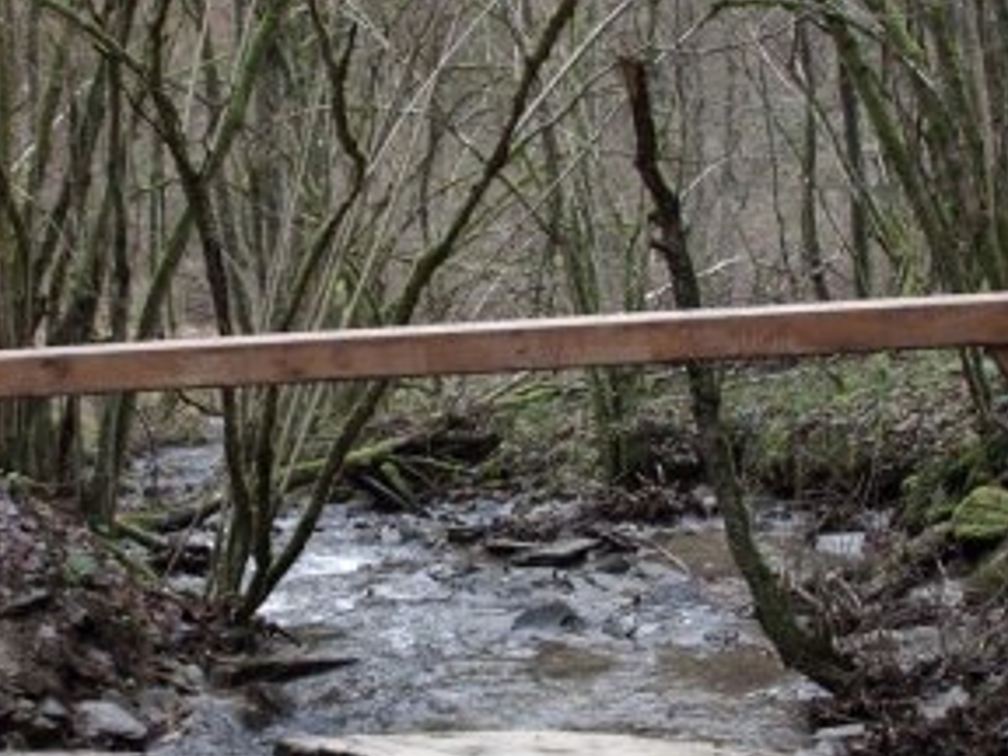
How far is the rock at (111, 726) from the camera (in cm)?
616.0
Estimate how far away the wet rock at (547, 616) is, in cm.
794.9
